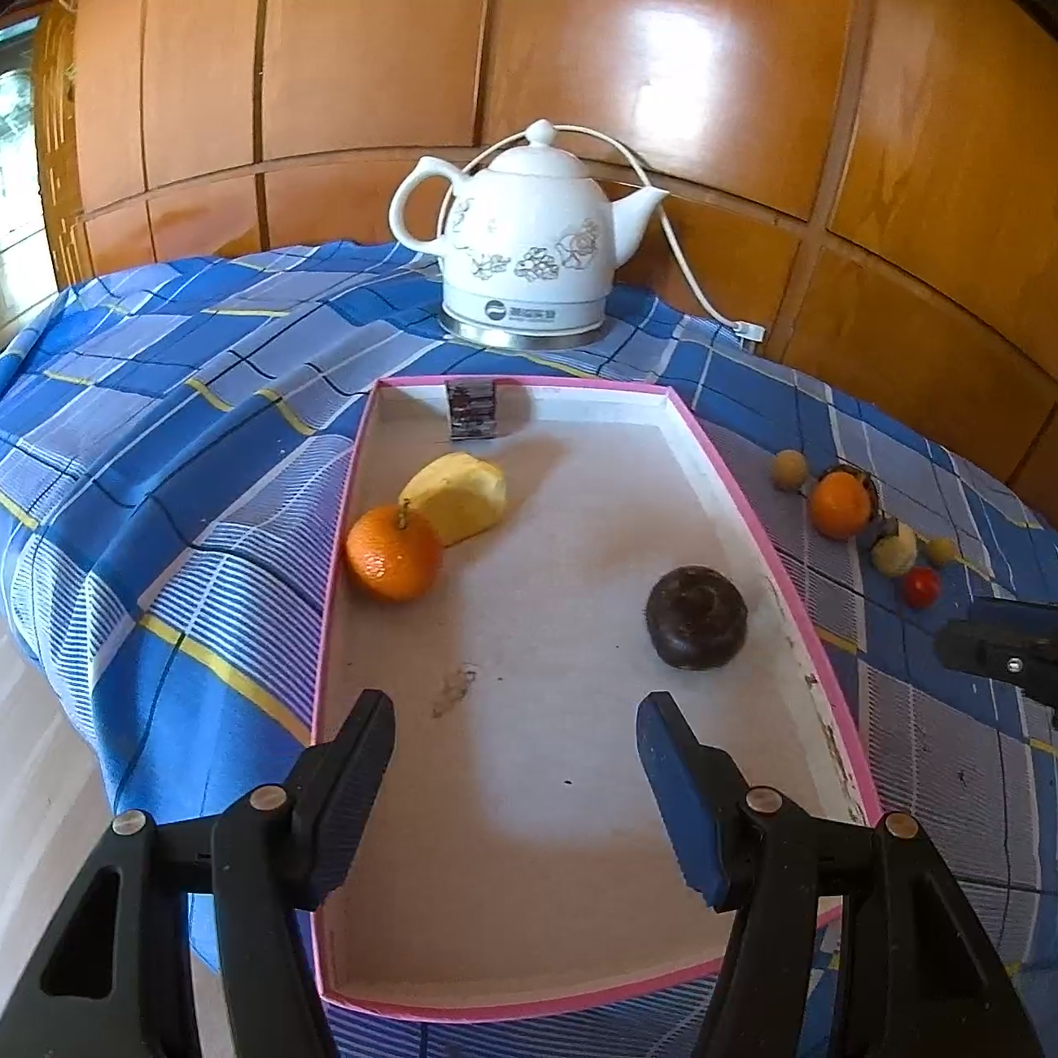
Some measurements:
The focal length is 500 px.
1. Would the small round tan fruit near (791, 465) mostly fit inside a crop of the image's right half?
yes
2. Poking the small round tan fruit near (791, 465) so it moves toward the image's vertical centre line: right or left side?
right
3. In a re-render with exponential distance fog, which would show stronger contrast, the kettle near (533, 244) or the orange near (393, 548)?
the orange
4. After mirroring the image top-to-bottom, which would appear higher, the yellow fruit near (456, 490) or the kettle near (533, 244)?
the yellow fruit
